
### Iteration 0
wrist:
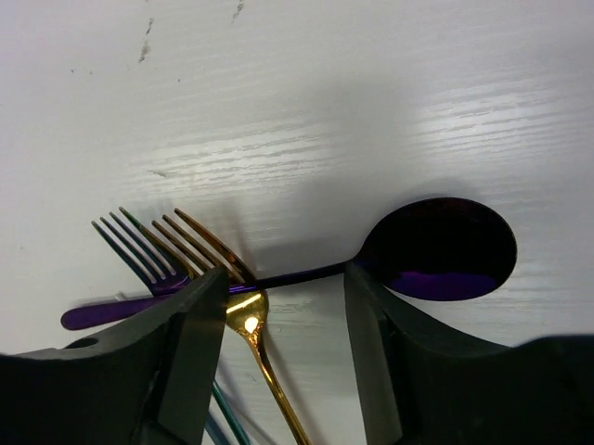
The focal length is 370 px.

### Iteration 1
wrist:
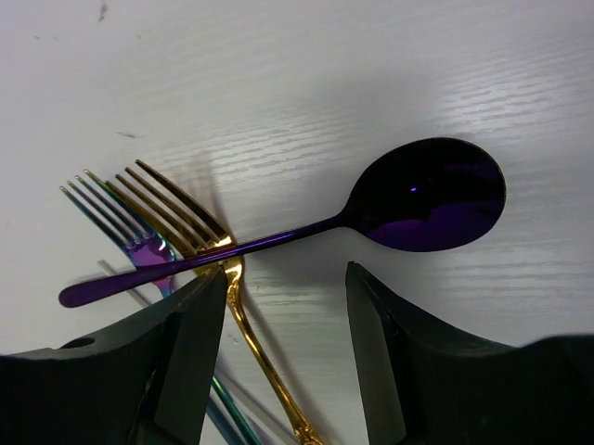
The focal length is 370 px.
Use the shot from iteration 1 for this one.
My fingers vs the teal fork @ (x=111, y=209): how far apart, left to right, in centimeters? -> Left 8.3 cm.

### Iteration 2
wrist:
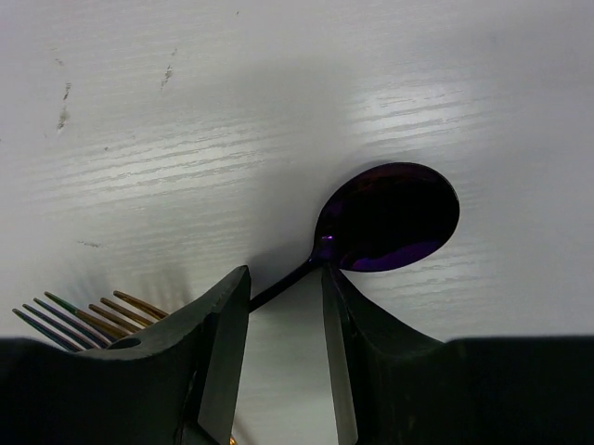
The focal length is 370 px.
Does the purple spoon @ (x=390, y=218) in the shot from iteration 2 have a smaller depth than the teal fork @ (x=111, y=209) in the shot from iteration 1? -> Yes.
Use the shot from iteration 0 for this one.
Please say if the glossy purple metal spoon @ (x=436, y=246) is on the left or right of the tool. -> Right.
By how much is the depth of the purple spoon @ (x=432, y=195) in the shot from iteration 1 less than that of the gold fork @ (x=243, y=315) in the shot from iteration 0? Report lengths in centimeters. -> 3.8 cm.
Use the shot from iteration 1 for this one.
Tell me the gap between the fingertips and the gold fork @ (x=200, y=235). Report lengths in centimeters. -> 4.3 cm.
